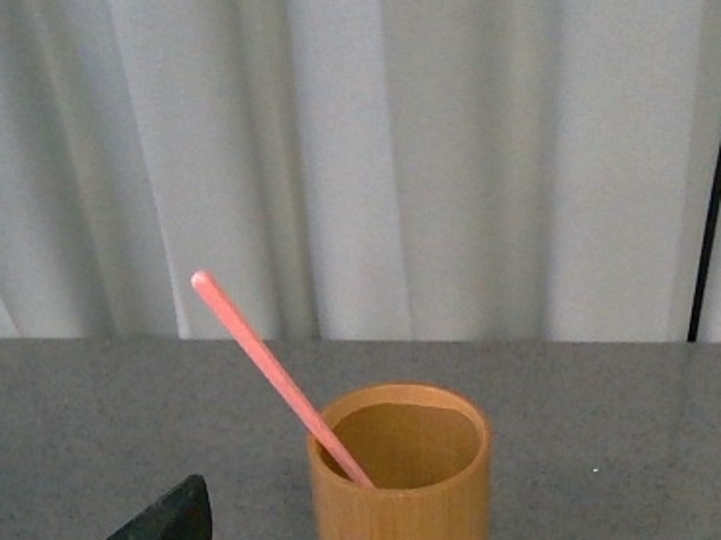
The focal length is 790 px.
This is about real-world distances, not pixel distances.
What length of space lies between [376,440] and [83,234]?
0.426 m

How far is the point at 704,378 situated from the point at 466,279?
204mm

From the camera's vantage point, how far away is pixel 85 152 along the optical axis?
683 millimetres

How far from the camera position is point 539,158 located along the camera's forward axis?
601 millimetres

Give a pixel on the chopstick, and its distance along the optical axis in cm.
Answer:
(276, 374), 32.6 cm

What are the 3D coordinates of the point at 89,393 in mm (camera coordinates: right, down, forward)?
(-207, 97, 625)

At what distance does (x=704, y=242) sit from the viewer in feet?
2.017

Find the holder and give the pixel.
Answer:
(401, 537)

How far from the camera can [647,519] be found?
44.9cm

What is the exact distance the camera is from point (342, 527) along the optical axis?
32.5 cm

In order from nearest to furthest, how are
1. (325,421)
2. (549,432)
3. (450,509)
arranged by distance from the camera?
(450,509) < (325,421) < (549,432)

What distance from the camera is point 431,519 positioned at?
12.31 inches

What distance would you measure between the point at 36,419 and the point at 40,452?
4.1 centimetres

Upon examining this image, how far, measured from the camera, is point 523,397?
57.3cm

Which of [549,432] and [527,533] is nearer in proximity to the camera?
[527,533]

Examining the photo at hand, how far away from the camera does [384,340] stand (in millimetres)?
660

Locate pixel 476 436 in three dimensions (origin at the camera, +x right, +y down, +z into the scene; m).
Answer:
(0.052, 0.075, 0.343)

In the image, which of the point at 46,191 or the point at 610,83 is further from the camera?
the point at 46,191

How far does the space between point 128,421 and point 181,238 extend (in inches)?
5.83
